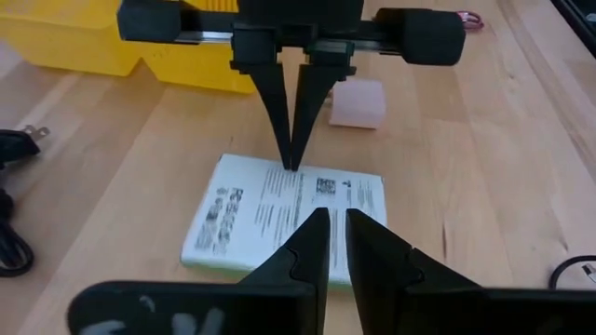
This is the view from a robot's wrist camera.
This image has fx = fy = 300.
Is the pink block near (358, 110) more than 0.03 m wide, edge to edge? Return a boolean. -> True
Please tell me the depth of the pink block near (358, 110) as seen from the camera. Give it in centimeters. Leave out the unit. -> 23.7
